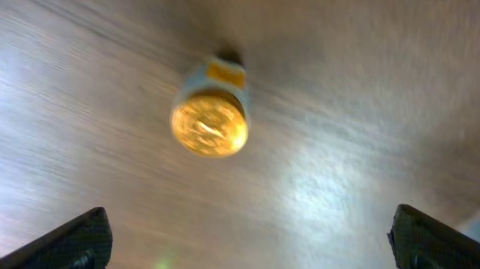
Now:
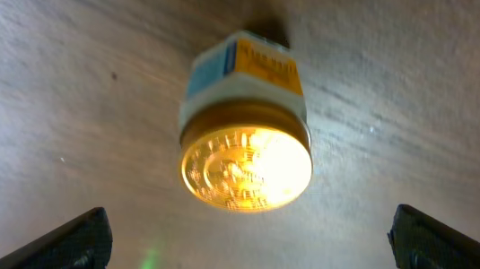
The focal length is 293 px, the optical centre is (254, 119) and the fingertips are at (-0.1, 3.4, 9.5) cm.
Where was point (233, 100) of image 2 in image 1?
[204, 90]
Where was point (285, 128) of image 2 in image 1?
[231, 103]
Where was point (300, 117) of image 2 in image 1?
[241, 101]
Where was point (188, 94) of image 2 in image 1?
[181, 91]
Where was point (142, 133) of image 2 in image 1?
[155, 127]
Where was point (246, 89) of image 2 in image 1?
[210, 84]
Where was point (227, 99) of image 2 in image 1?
[200, 90]
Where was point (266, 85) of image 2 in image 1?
[222, 82]
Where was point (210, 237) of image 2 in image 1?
[210, 219]
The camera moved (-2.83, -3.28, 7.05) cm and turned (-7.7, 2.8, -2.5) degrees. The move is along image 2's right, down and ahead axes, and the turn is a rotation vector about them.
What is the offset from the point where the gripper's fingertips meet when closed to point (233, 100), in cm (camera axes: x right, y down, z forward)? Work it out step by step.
Same point in image 1: (204, 90)
Lens distortion: small
With the camera's turn undone = (204, 90) rotated by (7.7, -2.8, 2.5) degrees = (190, 46)
Shift in y = 46 − 100 = -54 px
Pixels from centre = 46 − 119 = -73 px
Depth = (focal length × move down − pixels from centre × move ahead) / shift = (293 × (-3.28) − (-73) × 7.05) / (-54) = (-961.04 − (-514.65)) / (-54) = -446.39 / (-54) = 8.3 cm
Right of the camera = (x − centre x) × depth / focal length = (233 − 254) × 8.3 / 293 = -0.6 cm
Down from the camera = (y − centre y) × depth / focal length = (100 − 119) × 8.3 / 293 = -0.5 cm
Offset = (right, down, depth) − fingertips = (-0.6, -0.5, 8.3) − (-0.1, 3.4, 9.5) = (-0.5, -3.9, -1.2) cm
Between the fingers? no
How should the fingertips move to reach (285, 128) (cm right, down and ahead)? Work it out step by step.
Same point in image 1: (231, 103)
Lens distortion: small
With the camera's turn undone = (231, 103) rotated by (7.7, -2.8, 2.5) degrees = (218, 61)
Shift in x = 218 − 285 = -67 px
Pixels from centre = 218 − 254 = -36 px
Depth = (focal length × move right − pixels from centre × move ahead) / shift = (293 × (-2.83) − (-36) × 7.05) / (-67) = (-829.19 − (-253.8)) / (-67) = -575.39 / (-67) = 8.6 cm
Right of the camera = (x − centre x) × depth / focal length = (285 − 254) × 8.6 / 293 = 0.9 cm
Down from the camera = (y − centre y) × depth / focal length = (128 − 119) × 8.6 / 293 = 0.3 cm
Offset = (right, down, depth) − fingertips = (0.9, 0.3, 8.6) − (-0.1, 3.4, 9.5) = (1.0, -3.1, -0.9) cm
Between the fingers? no
